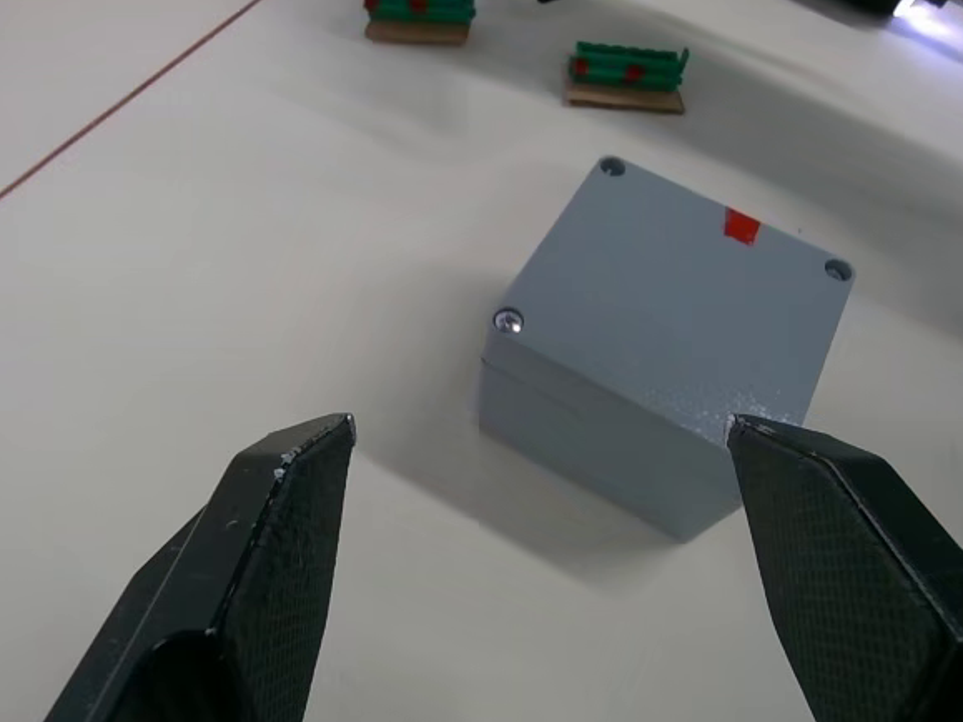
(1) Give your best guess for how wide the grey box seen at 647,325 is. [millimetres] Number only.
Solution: 74
